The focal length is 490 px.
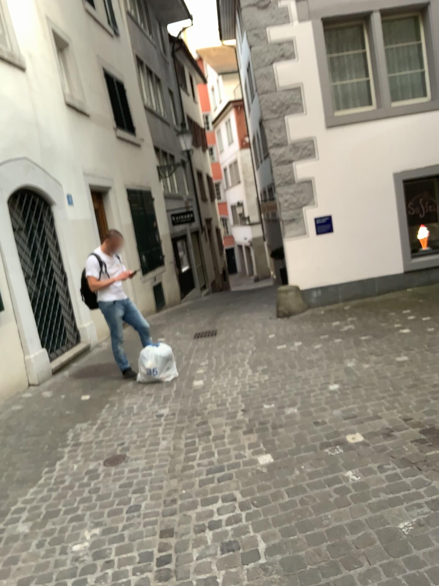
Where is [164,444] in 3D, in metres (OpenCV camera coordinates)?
(-0.41, 1.13, 3.65)

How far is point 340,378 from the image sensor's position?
426cm

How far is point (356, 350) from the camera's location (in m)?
4.95

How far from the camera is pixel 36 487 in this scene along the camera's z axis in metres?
3.29

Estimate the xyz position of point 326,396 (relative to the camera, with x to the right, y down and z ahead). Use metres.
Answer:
(0.84, 0.83, 3.91)

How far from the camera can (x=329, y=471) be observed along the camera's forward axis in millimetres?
2799

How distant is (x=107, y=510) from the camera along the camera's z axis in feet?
9.46

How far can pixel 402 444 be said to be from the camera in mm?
2910

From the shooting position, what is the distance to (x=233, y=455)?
128 inches

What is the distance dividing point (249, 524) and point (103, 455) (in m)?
1.52

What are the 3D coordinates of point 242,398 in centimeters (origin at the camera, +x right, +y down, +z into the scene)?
(19, 93, 428)

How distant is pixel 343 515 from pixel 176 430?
1.76m

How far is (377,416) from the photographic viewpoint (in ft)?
11.0

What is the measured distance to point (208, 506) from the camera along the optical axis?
2.74 m

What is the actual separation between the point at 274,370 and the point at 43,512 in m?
2.53
